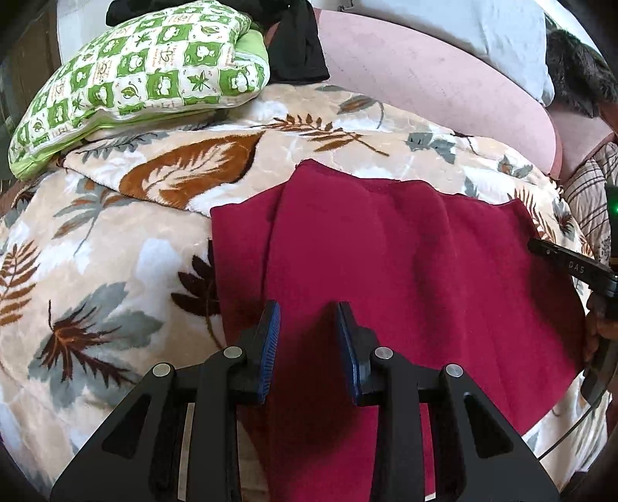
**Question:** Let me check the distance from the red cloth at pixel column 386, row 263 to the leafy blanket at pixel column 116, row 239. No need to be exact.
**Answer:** I get 23 cm.

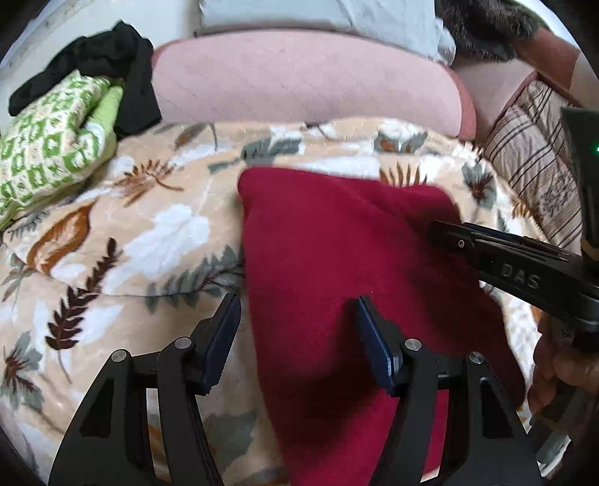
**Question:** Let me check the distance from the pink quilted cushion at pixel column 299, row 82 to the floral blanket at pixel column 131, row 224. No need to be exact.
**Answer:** I get 33 cm.

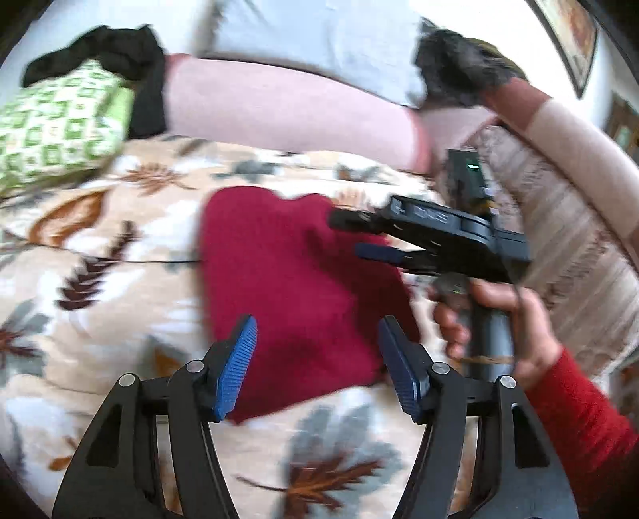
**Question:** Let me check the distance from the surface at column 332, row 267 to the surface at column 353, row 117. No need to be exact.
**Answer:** I get 42 cm.

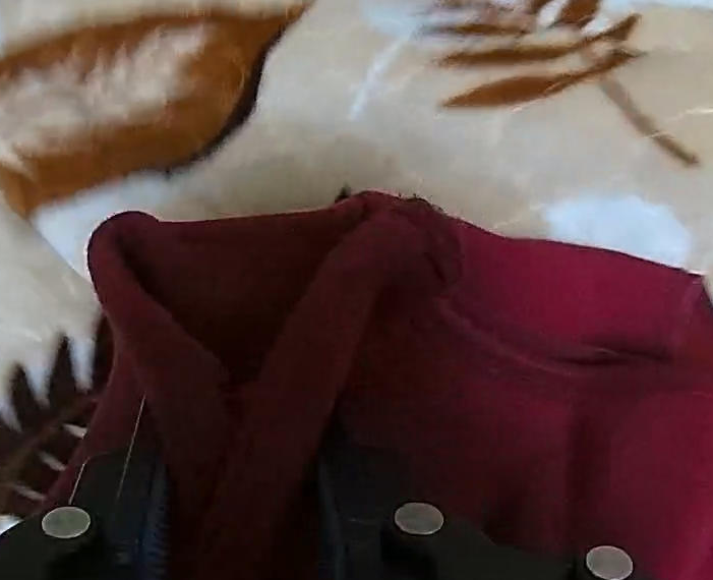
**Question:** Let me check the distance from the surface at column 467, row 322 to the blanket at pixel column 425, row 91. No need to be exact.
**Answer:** I get 8 cm.

